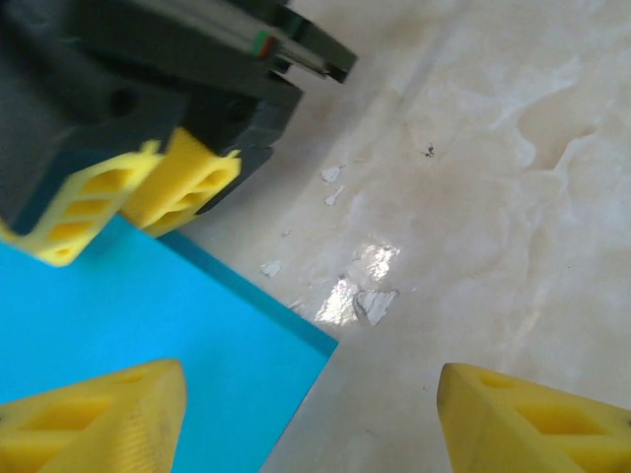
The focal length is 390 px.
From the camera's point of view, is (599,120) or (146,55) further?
(599,120)

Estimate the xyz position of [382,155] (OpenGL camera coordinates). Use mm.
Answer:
(31, 36, -167)

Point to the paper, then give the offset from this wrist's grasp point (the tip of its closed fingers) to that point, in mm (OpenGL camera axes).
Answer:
(148, 315), offset (-51, 10, -27)

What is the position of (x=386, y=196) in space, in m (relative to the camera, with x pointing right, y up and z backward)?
(0.032, 0.018, -0.162)

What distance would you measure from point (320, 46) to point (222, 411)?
109 mm

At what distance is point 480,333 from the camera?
5.69 inches

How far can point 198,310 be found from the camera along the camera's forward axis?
120mm

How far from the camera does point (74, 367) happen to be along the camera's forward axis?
12.3 cm

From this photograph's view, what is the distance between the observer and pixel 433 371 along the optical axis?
0.465ft

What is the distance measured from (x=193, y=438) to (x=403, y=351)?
0.078m

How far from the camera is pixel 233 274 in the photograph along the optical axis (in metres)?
0.149

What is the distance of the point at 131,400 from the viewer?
71 mm

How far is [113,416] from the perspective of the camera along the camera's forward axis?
2.58 inches

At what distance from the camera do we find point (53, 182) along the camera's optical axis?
7.8 centimetres

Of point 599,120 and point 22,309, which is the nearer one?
point 22,309

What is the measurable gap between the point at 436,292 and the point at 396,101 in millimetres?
86

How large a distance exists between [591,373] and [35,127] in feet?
0.595
